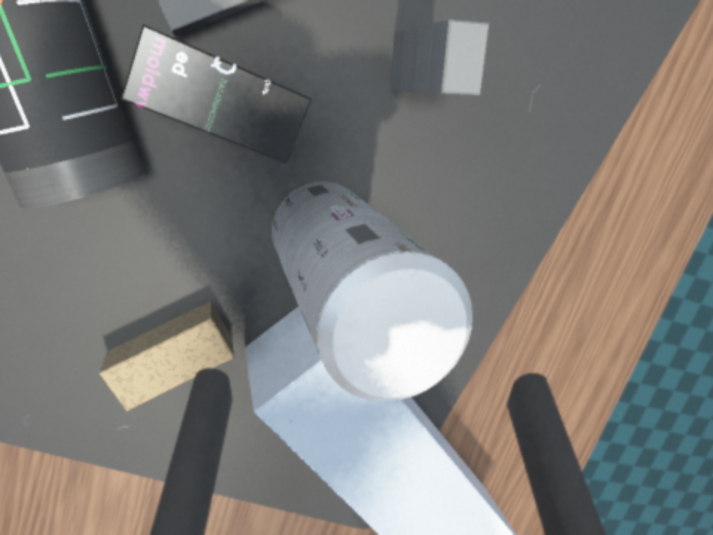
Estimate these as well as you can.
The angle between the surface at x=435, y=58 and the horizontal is 90 degrees.
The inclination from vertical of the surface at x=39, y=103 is 83 degrees.
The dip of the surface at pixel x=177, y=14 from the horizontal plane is 0 degrees.
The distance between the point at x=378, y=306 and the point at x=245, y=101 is 0.086 m.
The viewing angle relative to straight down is 24 degrees.
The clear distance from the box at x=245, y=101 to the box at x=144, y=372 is 0.090 m.
